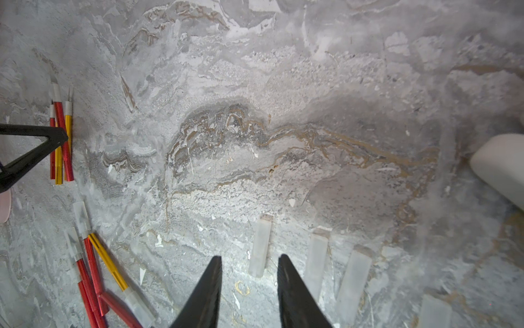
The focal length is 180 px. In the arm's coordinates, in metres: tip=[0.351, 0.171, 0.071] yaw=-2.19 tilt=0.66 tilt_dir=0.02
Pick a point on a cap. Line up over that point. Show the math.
Cap: pixel (79, 206)
Spot straight below the gripper: (283, 231)
Error right in the image: about -0.294 m
Error up in the image: about -0.004 m
Image right, in the arm's axes = (cos(yaw), sin(yaw)) = (cos(-2.19), sin(-2.19)) = (-0.580, -0.814)
Image up, in the arm's axes = (-sin(yaw), cos(yaw)) = (0.814, -0.580)
Move = error right * image right + error up * image up = -0.294 * (-0.580, -0.814) + (-0.004) * (0.814, -0.580) = (0.167, 0.242) m
Goal = tip + move = (0.351, 0.171) + (0.167, 0.242) = (0.518, 0.413) m
Length of the move = sqrt(0.167^2 + 0.242^2) = 0.294 m
Lined up already (within 0.02 m)? 0.294 >= 0.02, so no
